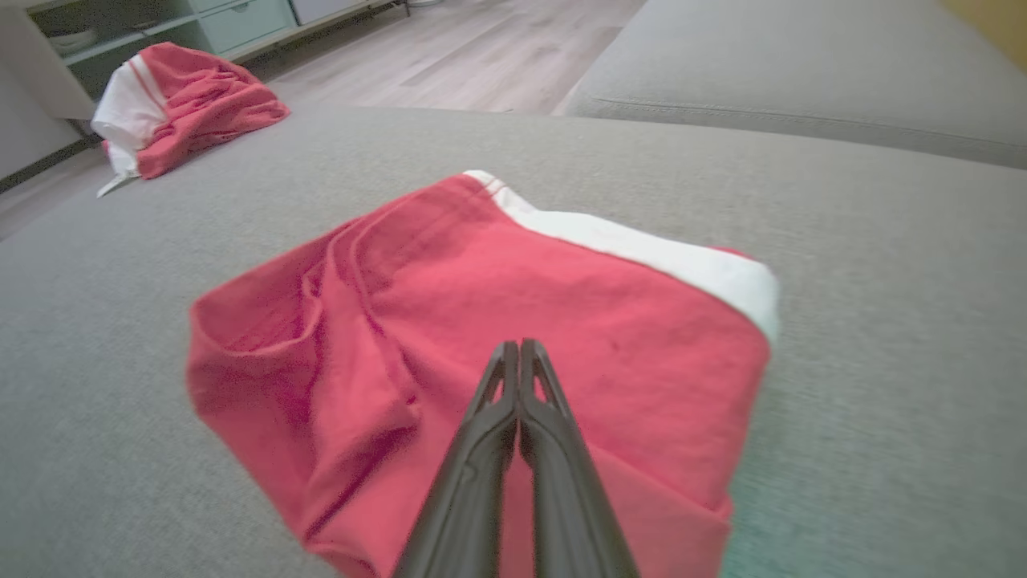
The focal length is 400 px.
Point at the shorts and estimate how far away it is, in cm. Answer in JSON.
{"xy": [416, 314], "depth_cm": 14.1}
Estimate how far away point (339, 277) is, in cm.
14.2
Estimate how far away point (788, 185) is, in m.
0.239
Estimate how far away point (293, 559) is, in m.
0.140
